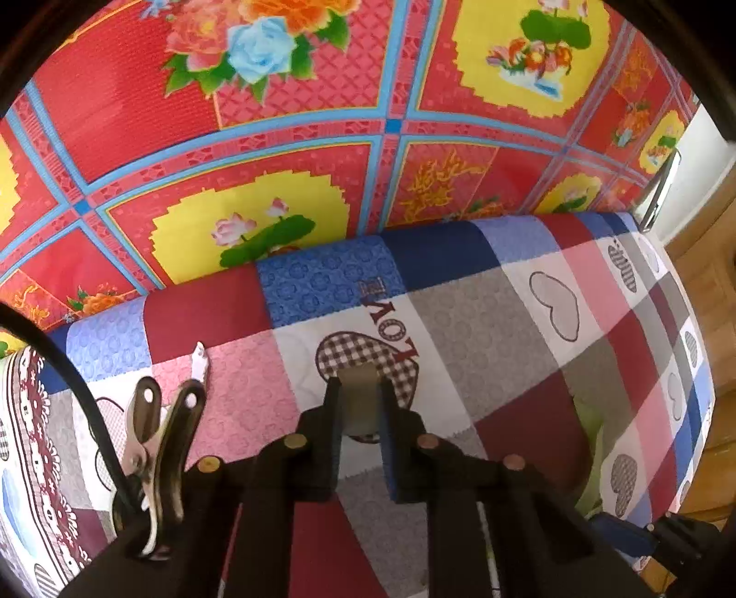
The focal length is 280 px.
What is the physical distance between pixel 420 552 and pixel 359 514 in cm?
3.9

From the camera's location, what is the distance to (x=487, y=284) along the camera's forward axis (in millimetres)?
162

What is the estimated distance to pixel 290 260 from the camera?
154 mm

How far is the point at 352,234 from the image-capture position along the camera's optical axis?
0.171 meters

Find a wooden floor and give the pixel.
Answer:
(709,275)

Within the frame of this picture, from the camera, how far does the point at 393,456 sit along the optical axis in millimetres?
74

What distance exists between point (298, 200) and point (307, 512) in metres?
0.149

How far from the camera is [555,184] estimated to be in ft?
0.580

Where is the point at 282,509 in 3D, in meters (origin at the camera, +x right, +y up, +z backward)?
(-0.018, -0.046, -0.054)

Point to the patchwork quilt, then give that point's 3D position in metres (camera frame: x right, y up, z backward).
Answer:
[497,331], at (0.082, -0.010, -0.149)

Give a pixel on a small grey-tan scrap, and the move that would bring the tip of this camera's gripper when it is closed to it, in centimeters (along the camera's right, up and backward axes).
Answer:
(357,398), offset (0.1, -0.2, 1.2)

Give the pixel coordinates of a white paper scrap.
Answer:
[201,364]

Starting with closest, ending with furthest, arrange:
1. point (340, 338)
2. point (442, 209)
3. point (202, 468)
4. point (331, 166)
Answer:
point (202, 468)
point (331, 166)
point (340, 338)
point (442, 209)

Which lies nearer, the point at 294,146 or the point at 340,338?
the point at 294,146

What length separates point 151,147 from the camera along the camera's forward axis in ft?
0.236

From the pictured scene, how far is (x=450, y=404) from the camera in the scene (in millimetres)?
130

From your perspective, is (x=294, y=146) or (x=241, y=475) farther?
(x=294, y=146)

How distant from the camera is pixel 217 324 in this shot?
0.135 m

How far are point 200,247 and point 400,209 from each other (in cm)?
11.9

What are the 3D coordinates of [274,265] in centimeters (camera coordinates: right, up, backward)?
(-4.6, 2.8, -15.1)

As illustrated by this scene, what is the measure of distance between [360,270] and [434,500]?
0.403 feet
